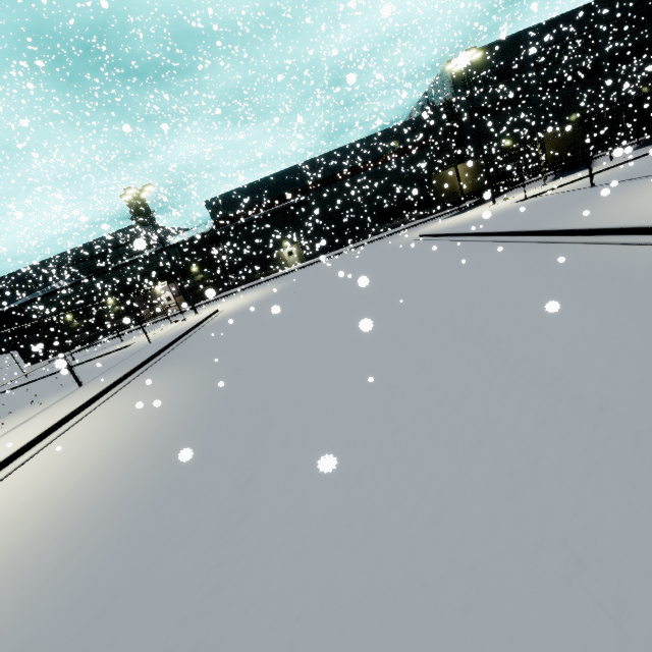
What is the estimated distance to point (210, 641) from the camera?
7.91ft

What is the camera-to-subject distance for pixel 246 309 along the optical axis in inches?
790

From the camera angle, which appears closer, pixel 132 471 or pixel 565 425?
pixel 565 425

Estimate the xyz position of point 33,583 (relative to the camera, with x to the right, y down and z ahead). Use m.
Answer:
(-3.30, 2.90, 3.68)

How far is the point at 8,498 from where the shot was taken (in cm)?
610

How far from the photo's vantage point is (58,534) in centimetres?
442

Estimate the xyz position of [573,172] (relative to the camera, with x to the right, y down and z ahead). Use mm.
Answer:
(21456, -13316, 28312)

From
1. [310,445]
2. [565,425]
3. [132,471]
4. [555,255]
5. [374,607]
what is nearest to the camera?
[374,607]

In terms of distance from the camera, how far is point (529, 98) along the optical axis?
3722 centimetres

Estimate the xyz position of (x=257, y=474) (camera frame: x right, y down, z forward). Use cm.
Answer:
(-86, 185, 408)

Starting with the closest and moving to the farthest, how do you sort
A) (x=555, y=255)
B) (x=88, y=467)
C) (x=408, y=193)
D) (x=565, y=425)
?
(x=565, y=425)
(x=88, y=467)
(x=555, y=255)
(x=408, y=193)

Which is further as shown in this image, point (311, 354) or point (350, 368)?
point (311, 354)

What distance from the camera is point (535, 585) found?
6.65 ft

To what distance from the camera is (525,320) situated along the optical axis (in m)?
5.44

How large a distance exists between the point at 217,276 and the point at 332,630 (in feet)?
140

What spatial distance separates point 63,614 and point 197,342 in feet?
40.8

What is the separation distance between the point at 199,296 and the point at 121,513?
40.8m

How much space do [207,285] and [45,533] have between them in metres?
39.8

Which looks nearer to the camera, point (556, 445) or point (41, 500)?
point (556, 445)

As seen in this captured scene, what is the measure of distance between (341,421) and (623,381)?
3.17 m

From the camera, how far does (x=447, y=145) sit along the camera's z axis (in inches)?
1511

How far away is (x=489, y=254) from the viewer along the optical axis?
10.9m

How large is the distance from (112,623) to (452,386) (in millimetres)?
4256
